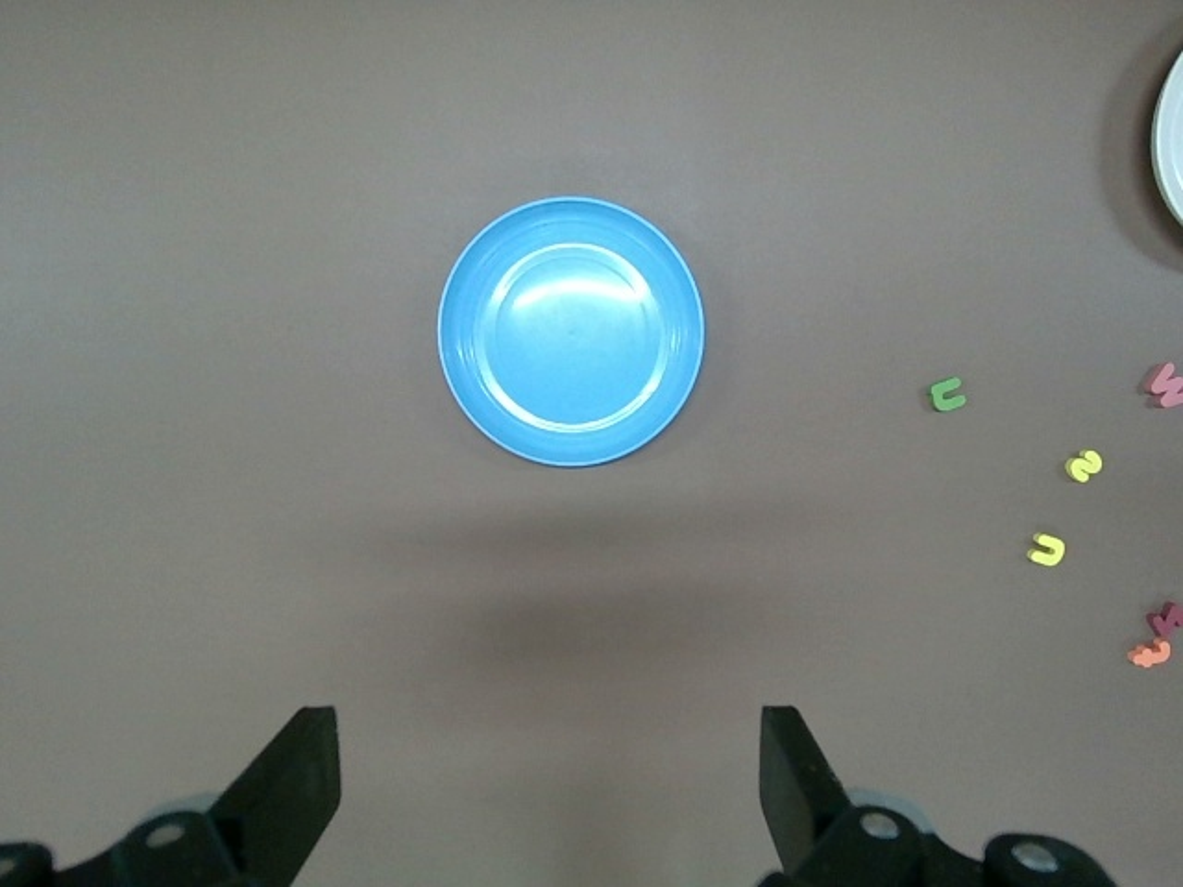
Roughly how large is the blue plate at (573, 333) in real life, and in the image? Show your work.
Physical size ≈ 19.8 cm
Opposite edges: (571, 198), (571, 466)
Size in pixels = 466 - 198 = 268 px
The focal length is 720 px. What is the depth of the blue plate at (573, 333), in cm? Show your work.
Distance = focal length * physical size / size in pixels = 720 * 19.8 / 268 = 53.2 cm
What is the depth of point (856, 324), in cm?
55.3
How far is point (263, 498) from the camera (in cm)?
57.0
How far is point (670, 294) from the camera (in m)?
0.54
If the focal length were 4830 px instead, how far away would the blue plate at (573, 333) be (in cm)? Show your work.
Distance = focal length * physical size / size in pixels = 4830 * 19.8 / 268 = 356.8 cm
